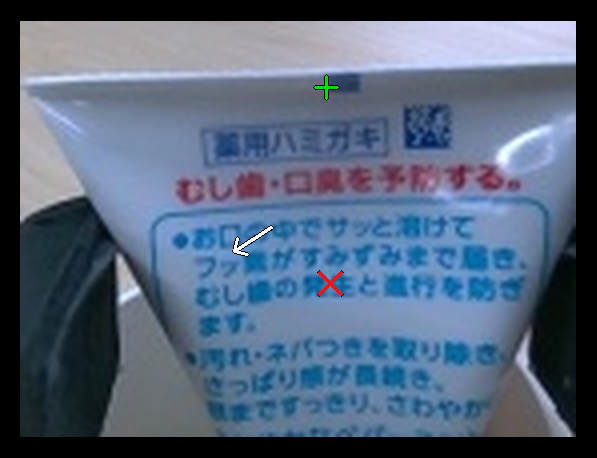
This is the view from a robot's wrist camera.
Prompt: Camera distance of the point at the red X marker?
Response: 8.1cm

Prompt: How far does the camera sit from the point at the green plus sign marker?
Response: 7.8cm

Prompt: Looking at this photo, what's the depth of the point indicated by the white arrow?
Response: 8.1cm

